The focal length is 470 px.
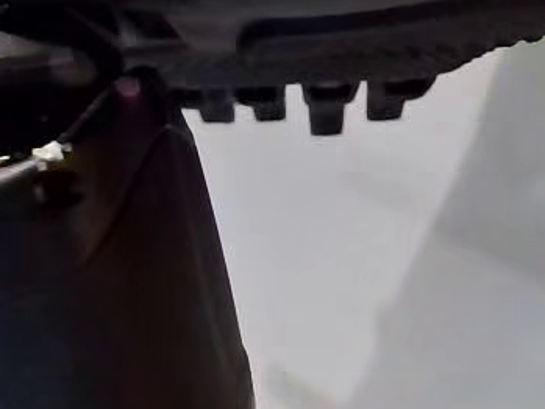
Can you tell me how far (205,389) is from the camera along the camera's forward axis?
76mm

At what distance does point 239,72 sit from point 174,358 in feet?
0.159

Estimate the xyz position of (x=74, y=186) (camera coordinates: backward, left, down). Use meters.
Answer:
(-0.060, 0.026, -0.002)

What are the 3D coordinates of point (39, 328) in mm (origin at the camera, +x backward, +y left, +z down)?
(-58, 29, 15)

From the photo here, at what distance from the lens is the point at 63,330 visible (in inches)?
2.33

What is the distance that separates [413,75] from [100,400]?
0.072 meters

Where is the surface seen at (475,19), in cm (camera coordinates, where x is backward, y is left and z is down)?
(-7.0, -3.1, -2.8)

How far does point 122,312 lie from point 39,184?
0.065 ft

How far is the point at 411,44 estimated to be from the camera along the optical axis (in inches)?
3.00

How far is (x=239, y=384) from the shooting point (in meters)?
0.085

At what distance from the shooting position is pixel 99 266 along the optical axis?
6.1cm

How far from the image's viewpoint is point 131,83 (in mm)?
67

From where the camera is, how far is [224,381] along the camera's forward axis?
0.263 feet

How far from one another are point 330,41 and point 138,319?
0.170 feet

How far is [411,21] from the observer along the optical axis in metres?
0.070

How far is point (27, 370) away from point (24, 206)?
0.020m

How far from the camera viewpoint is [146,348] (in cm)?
6.6
